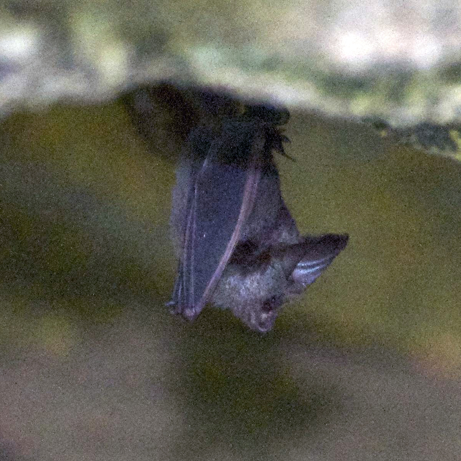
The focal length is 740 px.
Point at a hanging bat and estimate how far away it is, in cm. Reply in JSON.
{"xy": [239, 223], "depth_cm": 20.4}
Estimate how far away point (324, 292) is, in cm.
26.2
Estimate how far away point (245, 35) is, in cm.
13.2
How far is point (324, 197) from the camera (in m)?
0.235
